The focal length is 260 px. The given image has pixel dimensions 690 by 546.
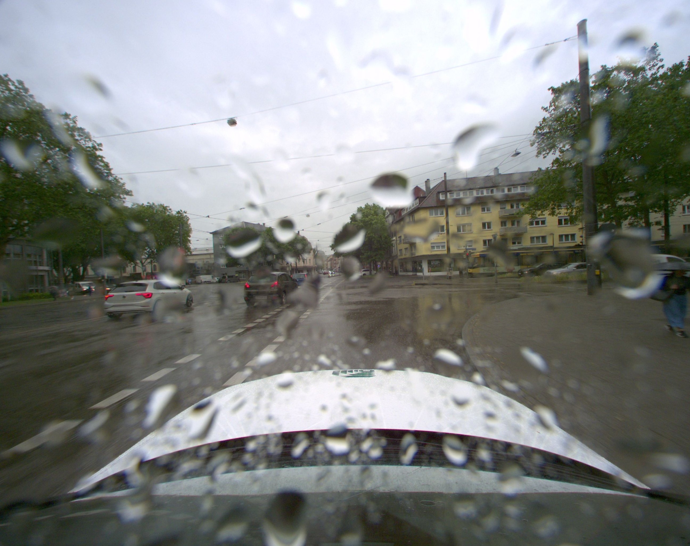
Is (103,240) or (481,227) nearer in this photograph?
(481,227)

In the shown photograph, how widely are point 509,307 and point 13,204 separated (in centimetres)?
4038

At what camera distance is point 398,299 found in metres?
12.9

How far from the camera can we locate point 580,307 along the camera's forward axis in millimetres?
8742

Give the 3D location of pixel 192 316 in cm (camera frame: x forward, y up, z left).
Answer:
(967, -165, 590)

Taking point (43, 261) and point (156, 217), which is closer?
point (43, 261)

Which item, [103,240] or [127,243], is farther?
[103,240]

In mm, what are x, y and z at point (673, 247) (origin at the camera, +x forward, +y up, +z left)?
(28438, 2594, -35616)

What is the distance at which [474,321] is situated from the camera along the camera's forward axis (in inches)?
274

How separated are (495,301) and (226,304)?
1291 cm

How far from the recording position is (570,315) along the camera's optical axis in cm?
752

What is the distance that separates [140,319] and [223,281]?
62.7 meters

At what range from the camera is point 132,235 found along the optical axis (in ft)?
173

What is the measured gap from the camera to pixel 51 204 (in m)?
23.9

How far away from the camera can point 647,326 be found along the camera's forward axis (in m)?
5.94

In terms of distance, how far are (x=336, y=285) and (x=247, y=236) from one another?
41.6 meters

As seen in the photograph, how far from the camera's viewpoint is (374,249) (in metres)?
49.6

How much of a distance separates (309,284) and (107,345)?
42.0 feet

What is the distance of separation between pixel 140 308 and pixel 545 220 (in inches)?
2003

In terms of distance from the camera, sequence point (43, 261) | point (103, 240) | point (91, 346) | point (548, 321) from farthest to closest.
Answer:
point (103, 240) → point (43, 261) → point (91, 346) → point (548, 321)

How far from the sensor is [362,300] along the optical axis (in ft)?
44.1

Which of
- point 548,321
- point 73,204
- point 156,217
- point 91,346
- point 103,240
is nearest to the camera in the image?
point 548,321

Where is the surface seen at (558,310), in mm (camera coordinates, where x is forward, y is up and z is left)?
(8355, -1236, -6752)
